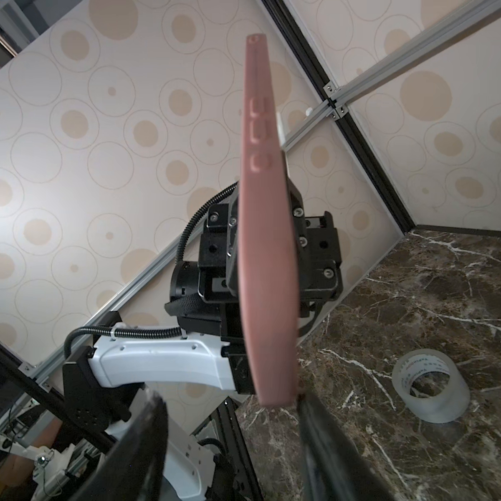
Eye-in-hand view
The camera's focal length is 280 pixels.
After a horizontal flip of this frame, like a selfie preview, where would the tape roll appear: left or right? Left.
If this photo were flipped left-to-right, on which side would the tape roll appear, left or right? Left.
